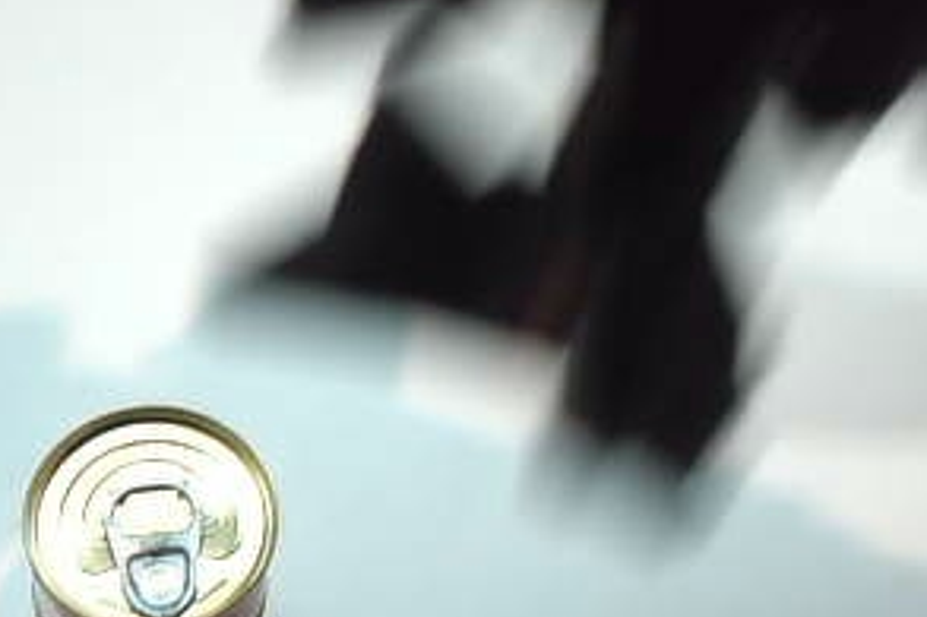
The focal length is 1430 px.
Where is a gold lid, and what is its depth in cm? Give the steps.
Position in the image: (150, 504)
Endpoints: (26, 523), (276, 523)
Span in the image = 276 - 26 = 250 px
Real span ≈ 5.4 cm
Distance = focal length × real span / span in the image = 1430 × 5.4 / 250 = 30.9 cm
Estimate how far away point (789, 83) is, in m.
0.188
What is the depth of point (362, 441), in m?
0.418
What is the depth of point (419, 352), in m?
0.439
